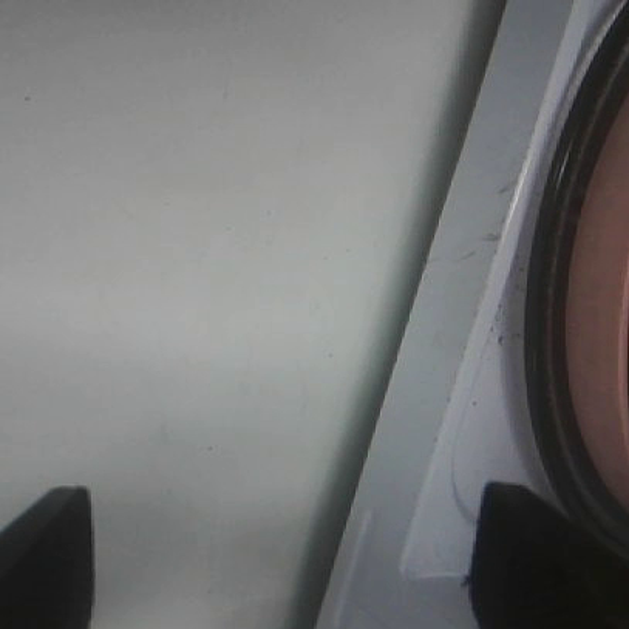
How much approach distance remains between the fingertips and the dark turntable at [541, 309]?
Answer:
Around 11.9cm
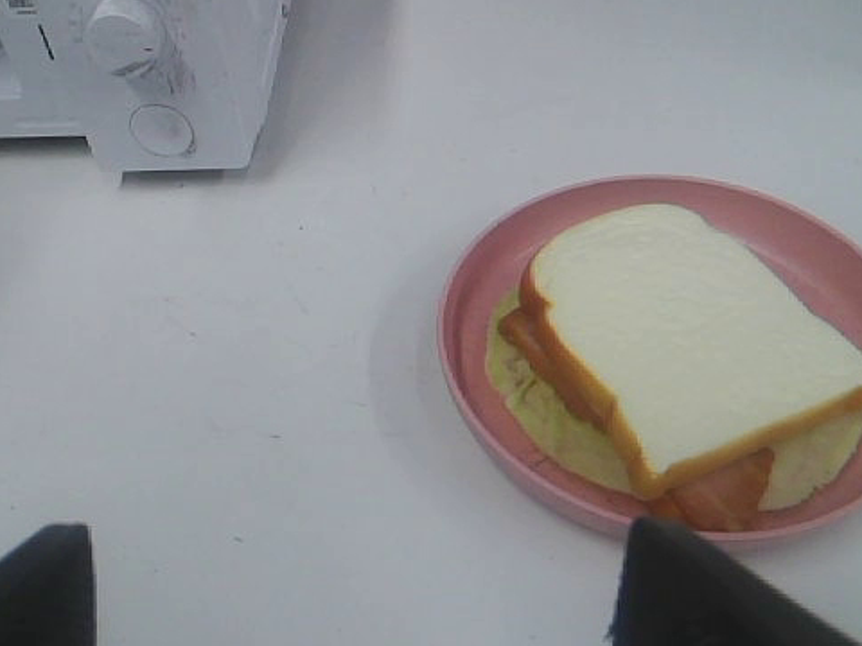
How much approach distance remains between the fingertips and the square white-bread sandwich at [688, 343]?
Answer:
Around 24.7cm
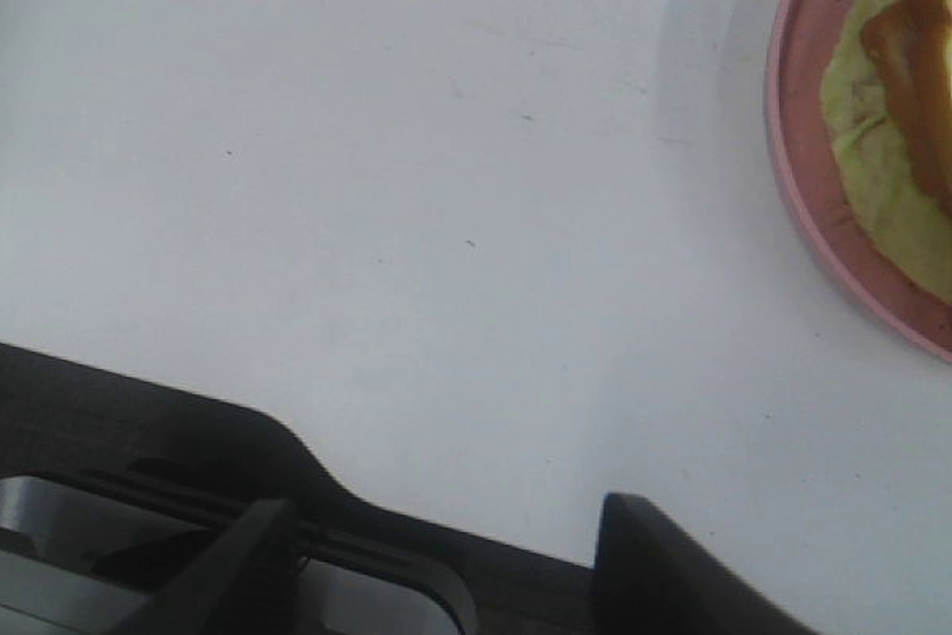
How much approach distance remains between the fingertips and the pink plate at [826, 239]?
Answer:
Around 17.3cm
